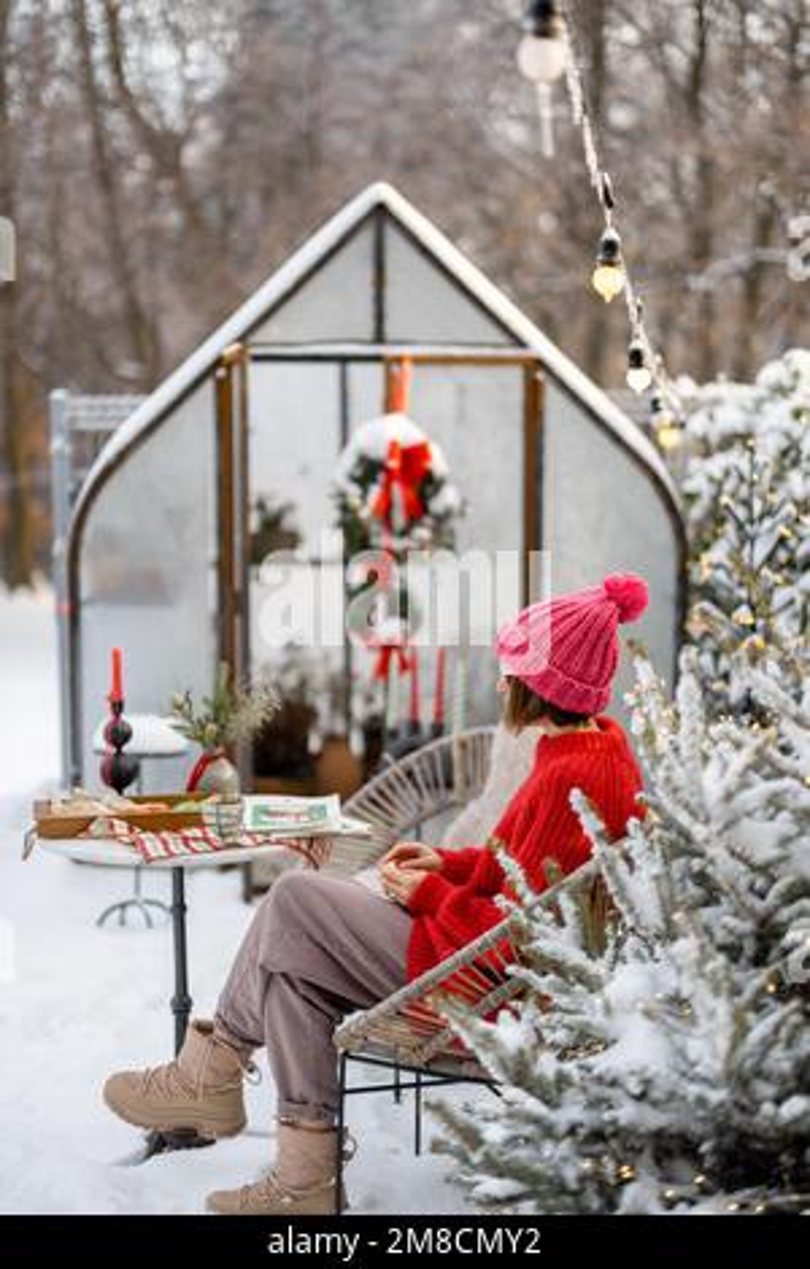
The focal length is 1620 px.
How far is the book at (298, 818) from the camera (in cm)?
413.3
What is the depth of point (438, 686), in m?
7.240
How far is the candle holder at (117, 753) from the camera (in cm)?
434.8
